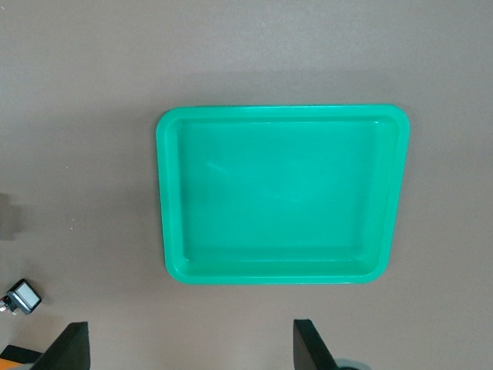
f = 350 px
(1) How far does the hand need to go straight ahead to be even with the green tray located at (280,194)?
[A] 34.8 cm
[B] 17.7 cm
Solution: A
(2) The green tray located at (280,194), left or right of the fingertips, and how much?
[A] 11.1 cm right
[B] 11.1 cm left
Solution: A
